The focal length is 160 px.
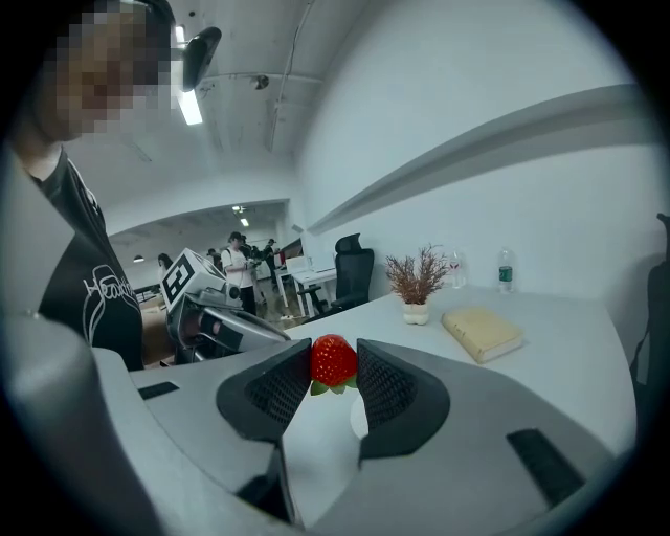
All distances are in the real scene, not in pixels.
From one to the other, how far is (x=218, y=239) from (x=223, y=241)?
169mm

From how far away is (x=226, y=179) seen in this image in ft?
7.21

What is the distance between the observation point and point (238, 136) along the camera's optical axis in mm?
1969

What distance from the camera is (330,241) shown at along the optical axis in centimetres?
223.6

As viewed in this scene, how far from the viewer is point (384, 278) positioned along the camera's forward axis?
1.34m

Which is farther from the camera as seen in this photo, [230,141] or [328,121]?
[230,141]

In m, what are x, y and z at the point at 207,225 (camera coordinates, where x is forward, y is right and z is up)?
(3.809, -3.720, 1.149)

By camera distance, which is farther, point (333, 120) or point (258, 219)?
point (258, 219)

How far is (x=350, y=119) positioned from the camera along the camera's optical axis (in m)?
1.07

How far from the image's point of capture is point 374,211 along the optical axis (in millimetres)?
1311

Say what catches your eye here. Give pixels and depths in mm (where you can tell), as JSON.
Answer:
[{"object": "plate", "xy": [358, 416]}, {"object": "strawberry", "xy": [333, 360], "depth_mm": 92}]

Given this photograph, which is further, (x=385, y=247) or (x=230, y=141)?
(x=230, y=141)

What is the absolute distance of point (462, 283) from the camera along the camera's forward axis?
0.73 metres

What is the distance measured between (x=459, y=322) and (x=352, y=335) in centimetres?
35.3

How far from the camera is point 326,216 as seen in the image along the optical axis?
1906 mm

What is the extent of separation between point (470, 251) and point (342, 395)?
873 mm

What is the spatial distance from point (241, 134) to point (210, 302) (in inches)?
124.75

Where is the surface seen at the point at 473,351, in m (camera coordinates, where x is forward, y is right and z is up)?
(0.282, 0.335, -0.209)
